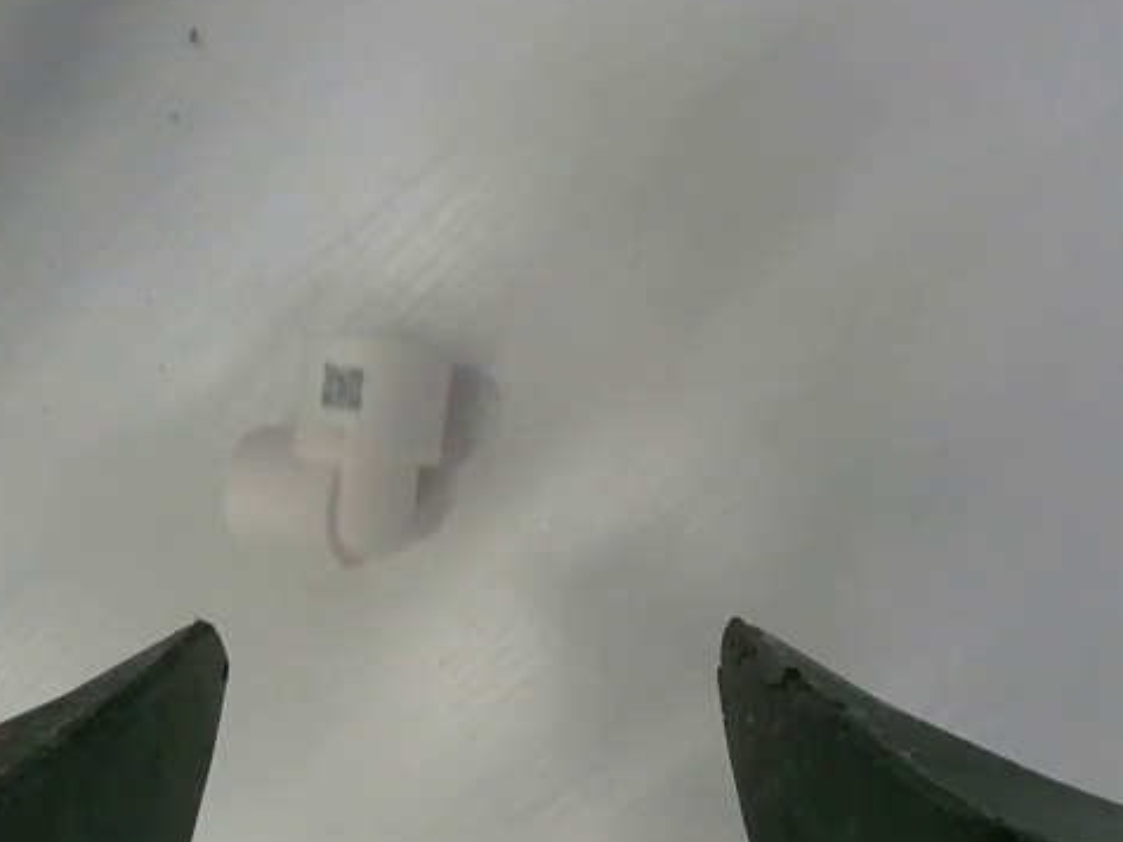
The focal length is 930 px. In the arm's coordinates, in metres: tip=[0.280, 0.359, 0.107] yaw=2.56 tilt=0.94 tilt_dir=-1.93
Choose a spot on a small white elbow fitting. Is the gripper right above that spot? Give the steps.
Small white elbow fitting: pixel (331, 484)
Spot straight below the gripper: (579, 614)
Gap right in the image ~ -0.059 m
Gap up in the image ~ 0.033 m
Image right, in the arm's axes = (cos(yaw), sin(yaw)) = (cos(2.56), sin(2.56)) = (-0.836, 0.549)
Image up, in the arm's axes = (-sin(yaw), cos(yaw)) = (-0.549, -0.836)
Move = gap right * image right + gap up * image up = -0.059 * (-0.836, 0.549) + 0.033 * (-0.549, -0.836) = (0.031, -0.060) m
Target = tip + move = (0.280, 0.359) + (0.031, -0.060) = (0.311, 0.299) m
Distance to move = sqrt(0.031**2 + (-0.060)**2) = 0.068 m
Lined up (within 0.02 m)? 0.068 >= 0.02, so no
